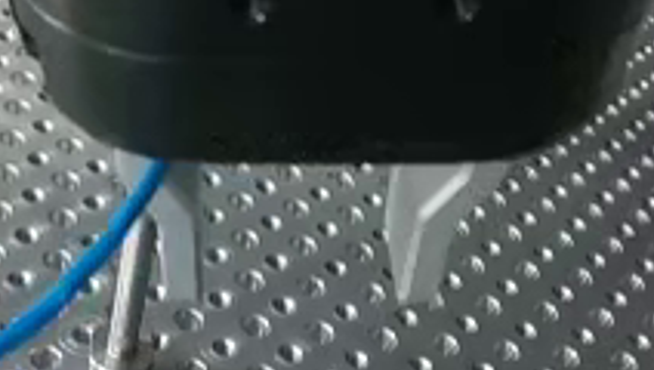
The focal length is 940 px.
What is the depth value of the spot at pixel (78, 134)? I'd estimate 33.0 cm.
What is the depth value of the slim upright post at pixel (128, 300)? I'd estimate 23.2 cm.
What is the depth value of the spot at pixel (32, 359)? I'd estimate 24.3 cm.
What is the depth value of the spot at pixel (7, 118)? I'd estimate 32.6 cm.
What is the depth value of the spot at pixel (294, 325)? I'd estimate 28.1 cm.
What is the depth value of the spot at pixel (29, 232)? I'd estimate 28.4 cm.
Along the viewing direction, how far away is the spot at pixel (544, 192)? Its depth is about 37.8 cm.
